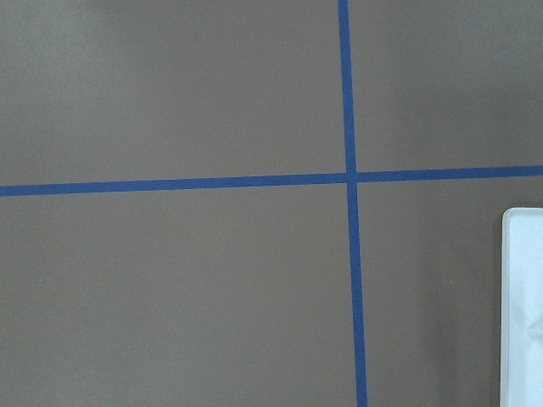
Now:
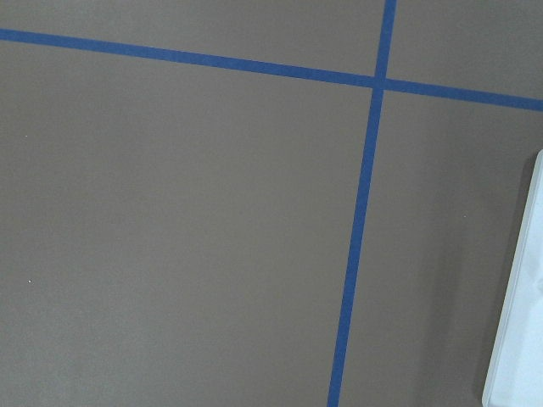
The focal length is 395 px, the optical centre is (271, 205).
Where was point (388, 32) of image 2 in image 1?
[351, 132]
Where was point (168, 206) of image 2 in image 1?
[182, 321]
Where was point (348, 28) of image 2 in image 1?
[315, 134]
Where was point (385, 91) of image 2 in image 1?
[358, 183]
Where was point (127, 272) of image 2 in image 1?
[154, 389]
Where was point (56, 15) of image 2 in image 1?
[52, 166]
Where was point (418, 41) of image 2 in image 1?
[379, 135]
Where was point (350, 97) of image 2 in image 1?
[329, 194]
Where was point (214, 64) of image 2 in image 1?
[202, 186]
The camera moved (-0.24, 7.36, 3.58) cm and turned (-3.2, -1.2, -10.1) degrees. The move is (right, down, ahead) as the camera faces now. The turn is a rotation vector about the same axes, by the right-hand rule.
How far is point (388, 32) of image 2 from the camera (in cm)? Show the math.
In image 1: (351, 132)
Lens distortion: small
Corrected for the turn = (351, 132) rotated by (3.2, 1.2, 10.1) degrees = (374, 125)
Disparity in y = 125 - 32 = 93 px
Pixels from centre = 125 - 205 = -80 px
Depth = (focal length * move down - pixels from centre * move ahead) / disparity = (395 * 7.36 - (-80) * 3.58) / 93 = (2907.2 - (-286.4)) / 93 = 3193.6 / 93 = 34.3 cm
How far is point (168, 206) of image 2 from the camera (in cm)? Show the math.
In image 1: (182, 321)
Lens distortion: small
Corrected for the turn = (182, 321) rotated by (3.2, 1.2, 10.1) degrees = (175, 281)
Disparity in y = 281 - 206 = 75 px
Pixels from centre = 281 - 205 = 76 px
Depth = (focal length * move down - pixels from centre * move ahead) / disparity = (395 * 7.36 - 76 * 3.58) / 75 = (2907.2 - 272.08) / 75 = 2635.12 / 75 = 35.1 cm
